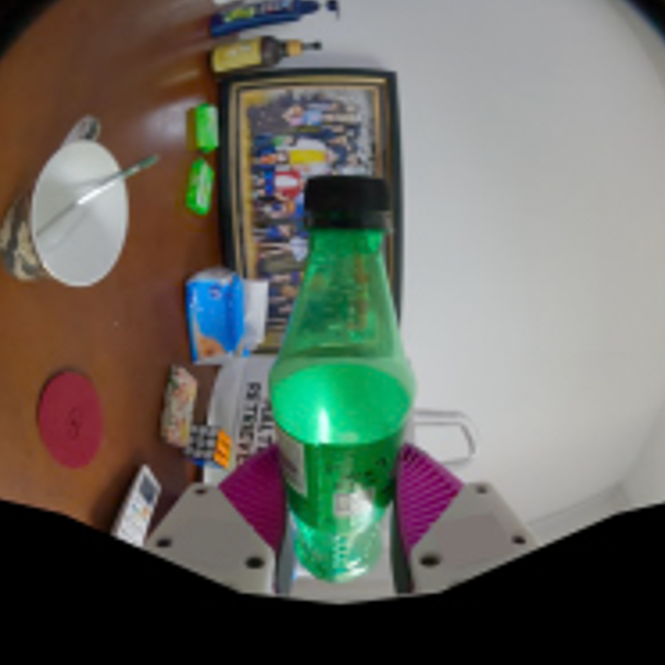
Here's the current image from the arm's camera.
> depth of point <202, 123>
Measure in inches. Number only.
15.6
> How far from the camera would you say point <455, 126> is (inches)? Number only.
21.0
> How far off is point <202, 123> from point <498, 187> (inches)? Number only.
24.6
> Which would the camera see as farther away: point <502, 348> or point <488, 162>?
point <502, 348>
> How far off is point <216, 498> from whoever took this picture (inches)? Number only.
3.8
